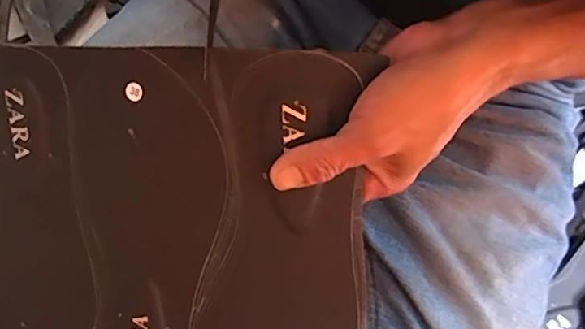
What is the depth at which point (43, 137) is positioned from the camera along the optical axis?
0.305 meters

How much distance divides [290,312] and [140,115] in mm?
153

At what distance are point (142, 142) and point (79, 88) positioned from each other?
51 millimetres

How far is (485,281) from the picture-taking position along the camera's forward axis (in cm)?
36.2

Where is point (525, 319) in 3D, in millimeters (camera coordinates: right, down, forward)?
(151, 105, 369)

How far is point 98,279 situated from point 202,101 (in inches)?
5.67

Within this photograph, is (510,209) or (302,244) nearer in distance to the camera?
(302,244)

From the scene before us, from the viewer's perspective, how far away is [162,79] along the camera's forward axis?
0.287m

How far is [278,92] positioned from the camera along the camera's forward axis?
11.15 inches

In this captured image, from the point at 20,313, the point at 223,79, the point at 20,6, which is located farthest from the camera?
the point at 20,6

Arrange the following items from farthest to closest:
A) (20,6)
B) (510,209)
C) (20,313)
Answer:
(20,6) > (510,209) > (20,313)

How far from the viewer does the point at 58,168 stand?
1.012ft

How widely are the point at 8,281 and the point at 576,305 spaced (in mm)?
497

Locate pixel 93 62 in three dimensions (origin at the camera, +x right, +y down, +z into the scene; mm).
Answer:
(-118, -61, 288)

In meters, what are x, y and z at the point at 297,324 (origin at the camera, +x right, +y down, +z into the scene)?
(0.002, 0.101, 0.319)

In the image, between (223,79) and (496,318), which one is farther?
(496,318)

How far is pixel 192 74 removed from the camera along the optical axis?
0.933 ft

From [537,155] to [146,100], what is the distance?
28.0cm

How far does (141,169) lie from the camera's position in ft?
0.988

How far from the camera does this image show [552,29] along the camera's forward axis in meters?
0.270

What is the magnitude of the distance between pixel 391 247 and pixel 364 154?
5.00 inches

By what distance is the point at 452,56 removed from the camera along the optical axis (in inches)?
10.41

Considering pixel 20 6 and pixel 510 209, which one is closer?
pixel 510 209
